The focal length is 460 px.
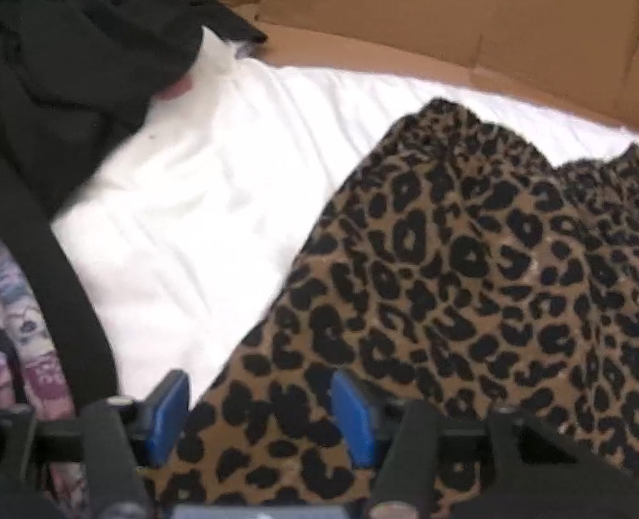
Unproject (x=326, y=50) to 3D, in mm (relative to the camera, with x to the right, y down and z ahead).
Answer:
(15, -272, 554)

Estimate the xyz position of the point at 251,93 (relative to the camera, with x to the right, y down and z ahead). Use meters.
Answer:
(-0.049, -0.127, 0.332)

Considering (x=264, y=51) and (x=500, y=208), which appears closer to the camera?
(x=500, y=208)

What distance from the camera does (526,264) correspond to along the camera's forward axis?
246 millimetres

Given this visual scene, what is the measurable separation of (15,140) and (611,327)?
38.3 centimetres

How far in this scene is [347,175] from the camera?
293 millimetres

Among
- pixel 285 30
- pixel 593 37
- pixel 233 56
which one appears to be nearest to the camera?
pixel 233 56

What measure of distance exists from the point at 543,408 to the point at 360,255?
0.407 ft

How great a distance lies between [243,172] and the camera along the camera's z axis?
28.2cm

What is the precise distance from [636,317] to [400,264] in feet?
0.53

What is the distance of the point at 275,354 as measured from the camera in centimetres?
19.8

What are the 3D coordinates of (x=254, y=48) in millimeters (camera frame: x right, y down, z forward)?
(-77, -274, 544)

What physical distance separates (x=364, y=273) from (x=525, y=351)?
0.10 meters

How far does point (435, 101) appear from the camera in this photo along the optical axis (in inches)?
12.39

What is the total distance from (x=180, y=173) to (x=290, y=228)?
7.9 centimetres

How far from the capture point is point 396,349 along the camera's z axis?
21.0cm

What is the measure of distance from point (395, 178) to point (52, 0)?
0.915ft

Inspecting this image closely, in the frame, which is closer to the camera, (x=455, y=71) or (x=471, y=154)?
(x=471, y=154)

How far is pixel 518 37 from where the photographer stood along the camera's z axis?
0.50m

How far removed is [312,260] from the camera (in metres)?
0.23

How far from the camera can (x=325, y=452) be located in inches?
7.13

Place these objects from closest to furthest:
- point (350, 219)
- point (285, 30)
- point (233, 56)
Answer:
1. point (350, 219)
2. point (233, 56)
3. point (285, 30)

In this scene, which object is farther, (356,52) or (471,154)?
(356,52)
